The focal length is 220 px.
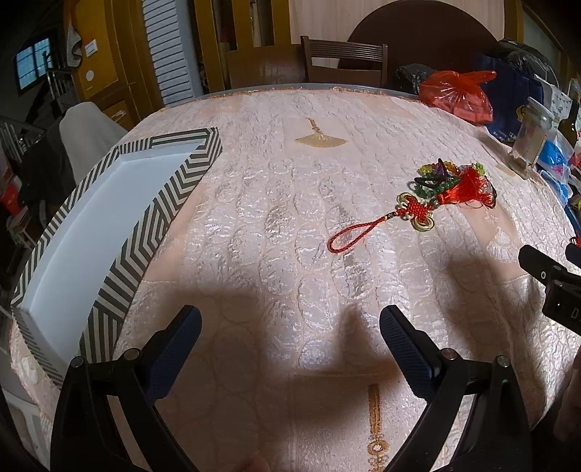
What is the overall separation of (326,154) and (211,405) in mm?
280

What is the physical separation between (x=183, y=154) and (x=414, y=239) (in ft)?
1.001

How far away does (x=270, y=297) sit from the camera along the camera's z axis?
15.1cm

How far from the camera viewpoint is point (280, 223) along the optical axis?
192 mm

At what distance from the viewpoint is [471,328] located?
121 mm

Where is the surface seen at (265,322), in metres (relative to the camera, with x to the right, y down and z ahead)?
(-0.016, 0.052, 0.140)

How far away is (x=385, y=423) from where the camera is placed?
92 millimetres

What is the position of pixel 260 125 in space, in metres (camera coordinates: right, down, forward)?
(-0.050, -0.194, 0.329)

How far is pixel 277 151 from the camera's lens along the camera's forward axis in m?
0.270

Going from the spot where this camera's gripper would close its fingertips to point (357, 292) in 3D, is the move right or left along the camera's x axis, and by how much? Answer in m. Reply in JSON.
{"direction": "right", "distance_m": 0.047}

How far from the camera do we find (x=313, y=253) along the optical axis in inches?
6.78

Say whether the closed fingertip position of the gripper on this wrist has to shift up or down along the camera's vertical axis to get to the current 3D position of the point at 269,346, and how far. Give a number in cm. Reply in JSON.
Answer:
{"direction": "down", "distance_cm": 3.0}

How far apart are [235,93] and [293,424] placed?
0.674m

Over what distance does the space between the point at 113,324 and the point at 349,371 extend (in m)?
0.173

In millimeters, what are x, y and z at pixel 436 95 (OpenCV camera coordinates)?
(391, -398, 402)

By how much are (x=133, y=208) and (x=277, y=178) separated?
0.178 m

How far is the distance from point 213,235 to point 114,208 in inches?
6.73

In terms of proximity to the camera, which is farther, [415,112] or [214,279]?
[415,112]

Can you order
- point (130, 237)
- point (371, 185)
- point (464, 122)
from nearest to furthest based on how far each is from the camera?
point (130, 237) → point (371, 185) → point (464, 122)

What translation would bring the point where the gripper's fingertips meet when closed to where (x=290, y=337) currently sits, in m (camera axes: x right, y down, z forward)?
(0.000, 0.025, 0.003)

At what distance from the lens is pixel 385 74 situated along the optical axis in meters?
0.722

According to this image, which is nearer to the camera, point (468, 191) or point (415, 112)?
point (468, 191)

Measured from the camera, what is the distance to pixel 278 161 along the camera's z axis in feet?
0.838

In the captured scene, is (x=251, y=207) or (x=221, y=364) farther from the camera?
(x=251, y=207)

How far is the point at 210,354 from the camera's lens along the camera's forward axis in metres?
0.127

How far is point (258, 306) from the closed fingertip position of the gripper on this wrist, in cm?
2.8

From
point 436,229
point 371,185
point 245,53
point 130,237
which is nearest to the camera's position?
point 130,237
